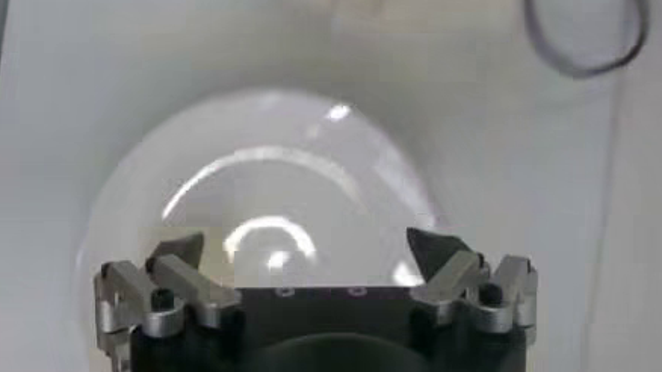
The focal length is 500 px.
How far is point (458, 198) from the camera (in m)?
0.487
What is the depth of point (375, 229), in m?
0.455
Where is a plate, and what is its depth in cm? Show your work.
Pixel: (254, 167)
Opposite edges: (79, 258), (411, 164)
Size in pixels = sqrt((411 - 79)^2 + (258 - 164)^2) = 345 px
Physical size ≈ 29.0 cm
Depth = focal length * physical size / size in pixels = 500 * 29.0 / 345 = 42.0 cm
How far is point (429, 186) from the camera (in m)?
0.479
